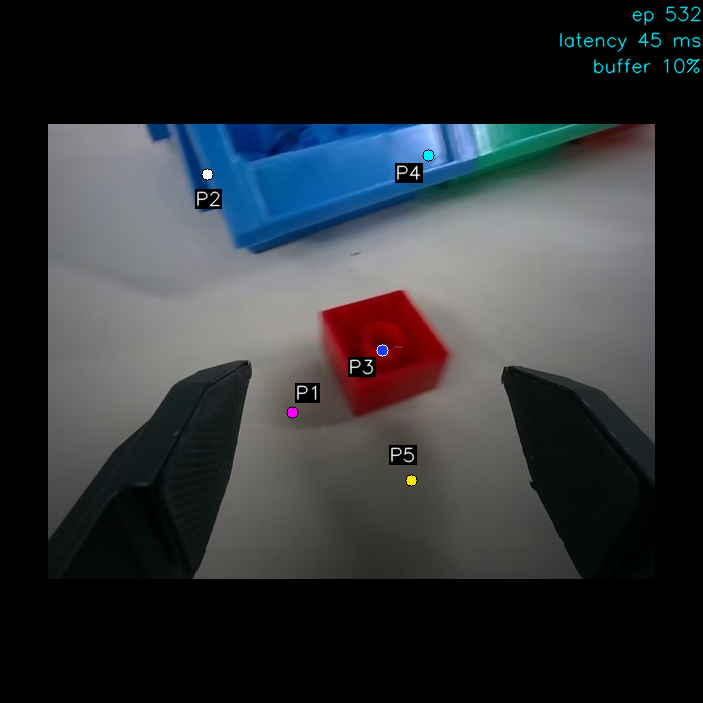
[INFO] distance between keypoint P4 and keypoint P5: 145 mm
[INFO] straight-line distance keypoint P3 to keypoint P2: 91 mm
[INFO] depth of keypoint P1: 126 mm
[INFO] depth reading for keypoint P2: 135 mm
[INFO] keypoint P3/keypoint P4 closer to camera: keypoint P3
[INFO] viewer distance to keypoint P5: 112 mm
